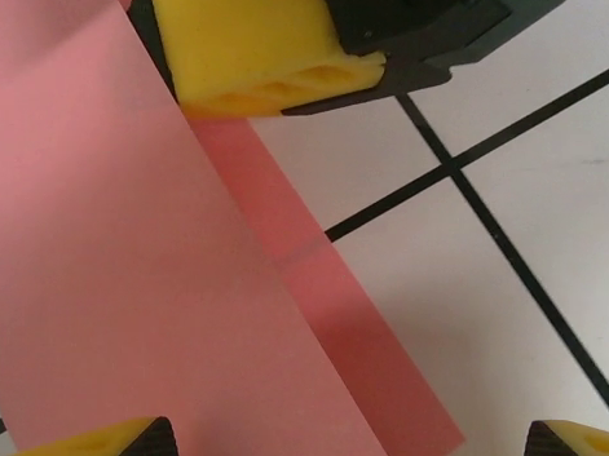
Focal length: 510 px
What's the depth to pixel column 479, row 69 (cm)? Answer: ~14.9 cm
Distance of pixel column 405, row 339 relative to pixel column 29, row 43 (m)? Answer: ~0.121 m
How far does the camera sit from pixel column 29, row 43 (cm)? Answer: ~13.5 cm
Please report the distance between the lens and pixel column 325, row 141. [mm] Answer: ~150 mm
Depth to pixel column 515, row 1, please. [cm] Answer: ~6.5 cm
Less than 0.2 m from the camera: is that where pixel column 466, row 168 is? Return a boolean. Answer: True
